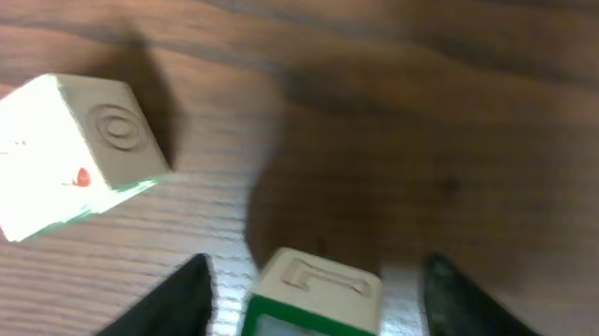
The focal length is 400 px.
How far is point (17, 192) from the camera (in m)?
0.091
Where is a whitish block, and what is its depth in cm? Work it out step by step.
Location: (60, 147)
Edges: (29, 83), (92, 212)
Size in pixels = √((92 − 29)² + (212 − 83)²) = 144 px
Physical size ≈ 3.4 cm
Distance = focal length × physical size / size in pixels = 400 × 3.4 / 144 = 9.4 cm
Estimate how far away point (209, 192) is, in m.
0.116
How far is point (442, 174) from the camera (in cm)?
10.5
